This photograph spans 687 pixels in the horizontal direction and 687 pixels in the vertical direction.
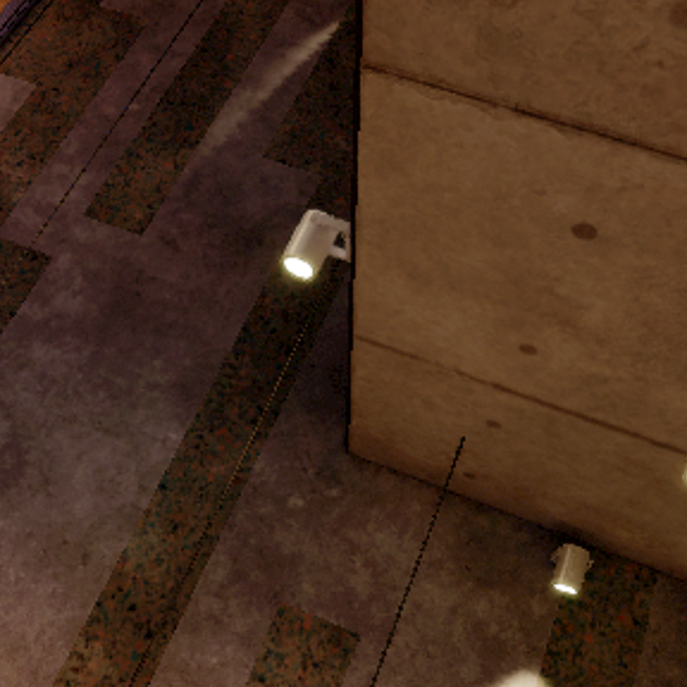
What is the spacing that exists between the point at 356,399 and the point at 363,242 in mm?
1377

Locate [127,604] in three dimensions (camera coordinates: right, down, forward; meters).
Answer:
(-1.26, 1.54, 4.33)

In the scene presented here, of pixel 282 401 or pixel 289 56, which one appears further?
pixel 289 56

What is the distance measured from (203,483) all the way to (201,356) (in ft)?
2.94

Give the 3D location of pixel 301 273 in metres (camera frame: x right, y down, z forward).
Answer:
(-0.17, -0.27, 3.11)

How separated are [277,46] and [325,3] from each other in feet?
2.11

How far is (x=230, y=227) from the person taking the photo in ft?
18.5

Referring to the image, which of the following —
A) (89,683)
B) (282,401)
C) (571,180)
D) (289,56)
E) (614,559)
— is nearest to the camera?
(571,180)

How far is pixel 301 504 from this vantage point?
183 inches

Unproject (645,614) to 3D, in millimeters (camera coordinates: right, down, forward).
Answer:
(1743, 1576, 4329)

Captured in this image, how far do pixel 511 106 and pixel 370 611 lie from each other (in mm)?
3142

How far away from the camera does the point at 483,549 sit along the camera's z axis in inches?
177

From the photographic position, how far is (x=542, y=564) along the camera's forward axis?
4.47m

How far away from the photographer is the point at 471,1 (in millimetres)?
1883

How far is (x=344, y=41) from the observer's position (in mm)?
6584

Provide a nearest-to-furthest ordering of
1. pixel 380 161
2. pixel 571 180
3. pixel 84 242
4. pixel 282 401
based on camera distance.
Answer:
pixel 571 180 → pixel 380 161 → pixel 282 401 → pixel 84 242

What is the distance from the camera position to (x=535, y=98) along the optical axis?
2.04 meters

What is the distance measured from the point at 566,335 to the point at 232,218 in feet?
11.2

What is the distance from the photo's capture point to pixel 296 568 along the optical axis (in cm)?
444

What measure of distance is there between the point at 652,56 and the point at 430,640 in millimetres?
3391

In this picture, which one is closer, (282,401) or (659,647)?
(659,647)

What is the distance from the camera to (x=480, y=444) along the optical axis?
392 cm

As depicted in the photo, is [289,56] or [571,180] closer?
[571,180]
